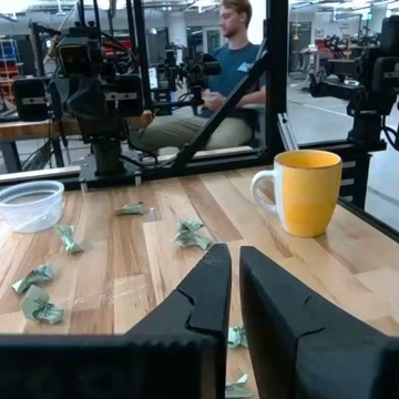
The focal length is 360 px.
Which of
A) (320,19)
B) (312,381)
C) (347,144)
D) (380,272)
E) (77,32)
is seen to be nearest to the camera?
(312,381)

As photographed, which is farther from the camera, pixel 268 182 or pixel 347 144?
pixel 347 144

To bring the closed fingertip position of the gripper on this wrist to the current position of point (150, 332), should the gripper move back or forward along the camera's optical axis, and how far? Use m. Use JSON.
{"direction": "back", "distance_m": 0.051}

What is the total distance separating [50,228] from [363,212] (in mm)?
485

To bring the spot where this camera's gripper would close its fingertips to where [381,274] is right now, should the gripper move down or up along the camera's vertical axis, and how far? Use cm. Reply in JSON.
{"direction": "down", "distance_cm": 6.4}

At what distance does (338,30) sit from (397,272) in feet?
14.164

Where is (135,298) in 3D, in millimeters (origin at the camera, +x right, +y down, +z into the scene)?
(-69, 108, 389)

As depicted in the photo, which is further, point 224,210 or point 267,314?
point 224,210

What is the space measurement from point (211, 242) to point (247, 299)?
40.7 centimetres

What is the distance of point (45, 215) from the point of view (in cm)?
55.7

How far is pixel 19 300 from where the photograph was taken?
0.400 meters

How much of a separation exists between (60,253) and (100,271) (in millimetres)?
83

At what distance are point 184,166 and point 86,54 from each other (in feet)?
0.989

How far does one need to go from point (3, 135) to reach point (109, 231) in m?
1.343

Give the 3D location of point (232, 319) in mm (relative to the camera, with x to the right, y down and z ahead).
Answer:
(32, 116, 343)

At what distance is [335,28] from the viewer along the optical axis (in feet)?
13.074

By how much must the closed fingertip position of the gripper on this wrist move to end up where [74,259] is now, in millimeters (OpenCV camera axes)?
(-177, 59, 368)

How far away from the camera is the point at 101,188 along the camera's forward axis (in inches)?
28.20

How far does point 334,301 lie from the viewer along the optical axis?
360mm

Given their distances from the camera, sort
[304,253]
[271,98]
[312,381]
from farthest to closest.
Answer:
[271,98], [304,253], [312,381]

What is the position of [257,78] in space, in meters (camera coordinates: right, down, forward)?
(0.116, -0.241, 0.714)

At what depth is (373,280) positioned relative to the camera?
0.388 meters

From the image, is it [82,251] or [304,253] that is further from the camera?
[82,251]

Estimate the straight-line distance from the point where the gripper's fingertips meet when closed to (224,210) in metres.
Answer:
0.481

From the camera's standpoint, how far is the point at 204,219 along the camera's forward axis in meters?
0.559

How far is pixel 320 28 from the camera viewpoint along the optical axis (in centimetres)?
398.0

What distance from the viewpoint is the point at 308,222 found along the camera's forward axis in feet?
1.556
